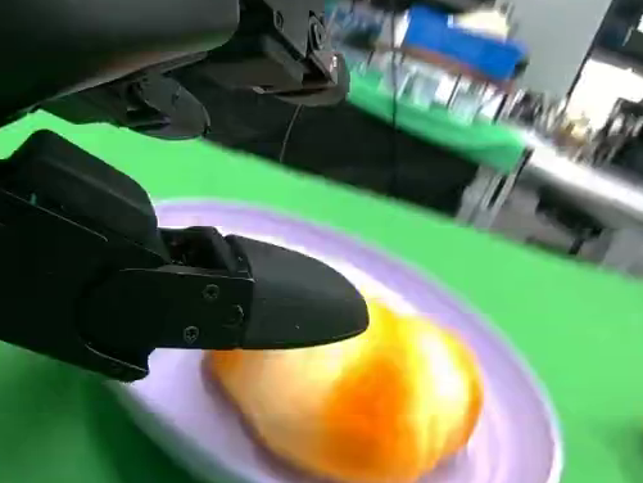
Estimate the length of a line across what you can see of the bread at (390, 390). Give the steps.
True span ≈ 7.8 cm
Edge pixels: (255, 435), (475, 363)
Span in the image = √((475 − 255)² + (435 − 363)²) = 231 px
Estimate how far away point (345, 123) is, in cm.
94.4
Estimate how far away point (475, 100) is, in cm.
99.7
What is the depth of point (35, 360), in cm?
16.4
